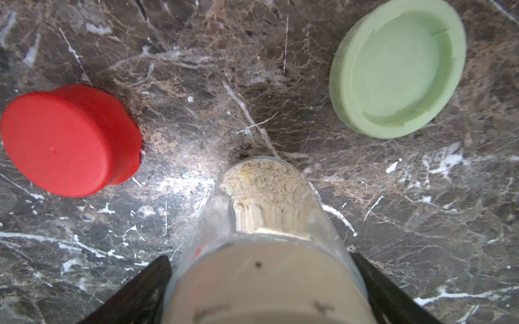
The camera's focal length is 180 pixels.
how much do i slide the jaws over and up or down so they're lined up on the pale green lid at [399, 67]
Report lengths in cm. Return JSON. Count right and down as positive.
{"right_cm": 9.3, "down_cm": -8.6}
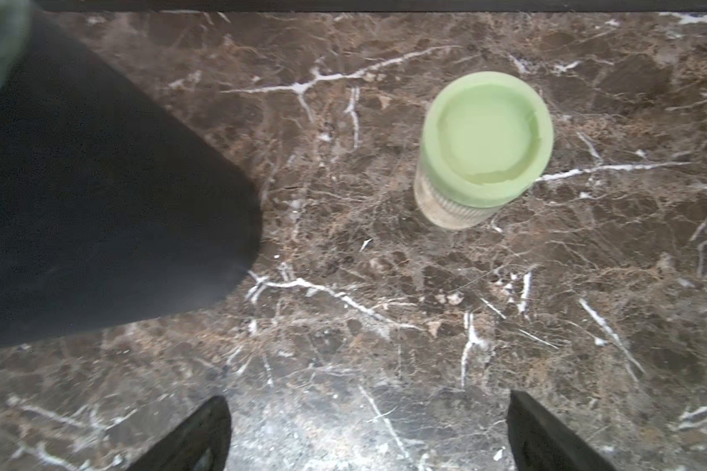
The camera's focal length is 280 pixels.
how much do i slide the jaws over and up or down so they're lined up on the green-lidded jar at [486, 140]
Report lengths in cm. Return JSON. Positive means right and down.
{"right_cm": 7.4, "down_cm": -6.4}
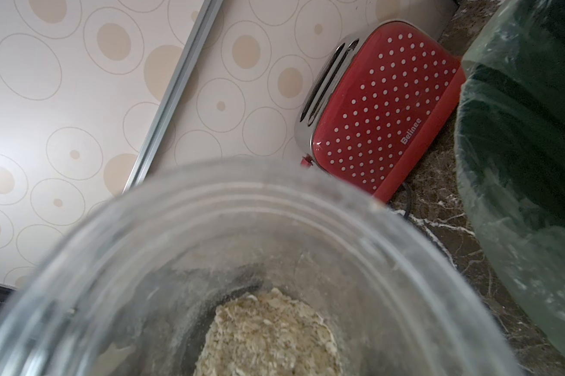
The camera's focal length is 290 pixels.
how much do i slide the jaws over and up or down so they're lined up on the green-lined bin at [559, 122]
Report lengths in cm. Return JSON. Count right and down as positive.
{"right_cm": 21.0, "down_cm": -4.3}
